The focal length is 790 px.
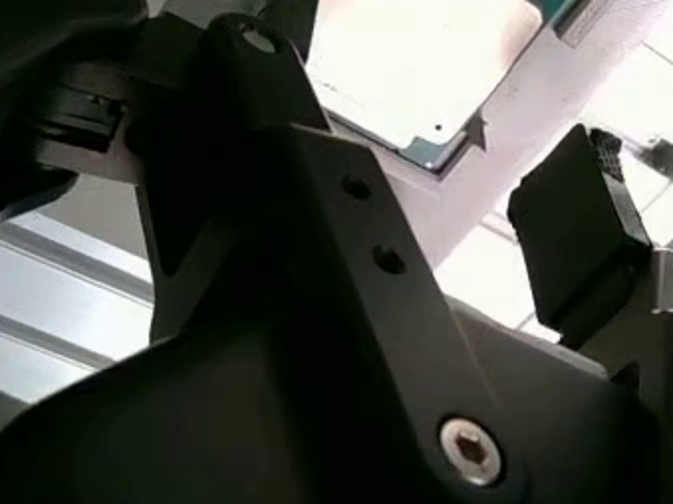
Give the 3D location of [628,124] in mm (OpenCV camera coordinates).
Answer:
(72, -32, 191)

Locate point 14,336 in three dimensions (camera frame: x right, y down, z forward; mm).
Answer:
(-99, 26, 249)

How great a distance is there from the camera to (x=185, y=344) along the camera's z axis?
7.6cm

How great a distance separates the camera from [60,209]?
0.211 metres

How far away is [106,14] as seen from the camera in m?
0.103

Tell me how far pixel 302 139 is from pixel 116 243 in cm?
13.4

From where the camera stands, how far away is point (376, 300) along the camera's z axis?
7.8 cm

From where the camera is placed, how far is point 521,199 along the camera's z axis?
0.513 feet

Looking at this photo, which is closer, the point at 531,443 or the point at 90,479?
the point at 90,479

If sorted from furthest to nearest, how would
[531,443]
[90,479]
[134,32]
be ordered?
1. [134,32]
2. [531,443]
3. [90,479]

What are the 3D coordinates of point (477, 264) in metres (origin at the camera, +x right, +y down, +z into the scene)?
(0.040, 0.004, 0.223)

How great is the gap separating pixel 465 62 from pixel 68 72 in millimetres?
89

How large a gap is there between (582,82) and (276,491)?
14.2 cm

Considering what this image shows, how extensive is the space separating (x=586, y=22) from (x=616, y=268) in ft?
0.189

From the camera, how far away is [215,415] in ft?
0.229

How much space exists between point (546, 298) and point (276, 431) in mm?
77

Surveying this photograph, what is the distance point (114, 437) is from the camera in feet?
0.209

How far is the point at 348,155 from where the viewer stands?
0.098 meters

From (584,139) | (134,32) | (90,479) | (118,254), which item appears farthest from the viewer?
(118,254)

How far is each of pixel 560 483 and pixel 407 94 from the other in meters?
0.107

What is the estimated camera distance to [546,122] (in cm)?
18.8

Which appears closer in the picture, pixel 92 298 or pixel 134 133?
pixel 134 133

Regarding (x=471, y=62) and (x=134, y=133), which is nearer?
(x=134, y=133)
